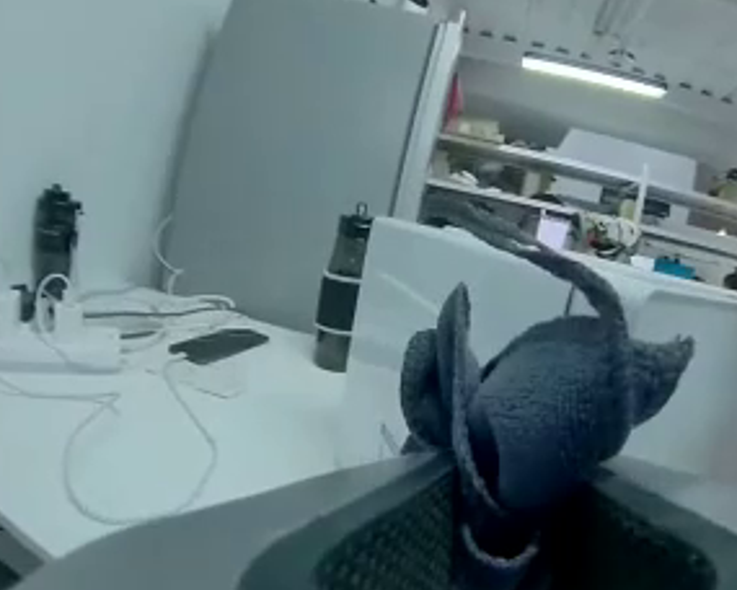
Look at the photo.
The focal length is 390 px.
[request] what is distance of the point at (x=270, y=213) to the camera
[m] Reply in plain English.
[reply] The distance between the lens and the point at (x=270, y=213) is 0.874 m.
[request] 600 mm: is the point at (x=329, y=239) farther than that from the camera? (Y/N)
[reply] Y
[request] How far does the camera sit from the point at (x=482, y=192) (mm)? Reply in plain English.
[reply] The distance from the camera to the point at (x=482, y=192) is 3213 mm.
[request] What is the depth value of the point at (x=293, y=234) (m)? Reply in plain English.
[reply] From the lens, the point at (x=293, y=234) is about 0.874 m away.
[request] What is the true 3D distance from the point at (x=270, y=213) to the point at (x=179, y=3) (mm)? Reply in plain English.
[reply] A straight line from the point at (x=270, y=213) to the point at (x=179, y=3) would be 552 mm long.
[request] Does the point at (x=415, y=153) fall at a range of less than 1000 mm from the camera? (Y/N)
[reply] Y
